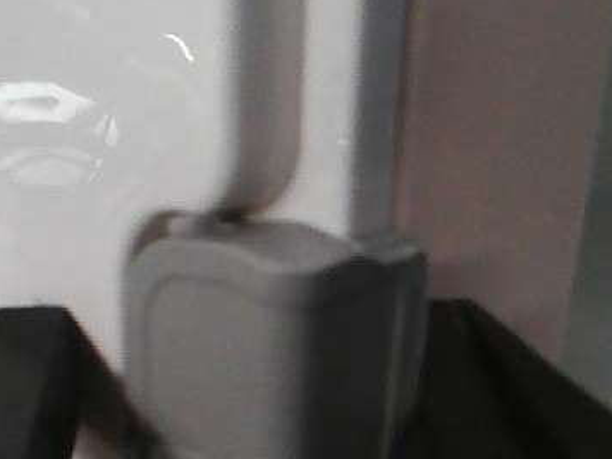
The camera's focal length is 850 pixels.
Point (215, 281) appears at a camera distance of 8.6 centimetres.
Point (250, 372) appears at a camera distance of 8.6 centimetres.
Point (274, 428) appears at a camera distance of 8.6 centimetres.
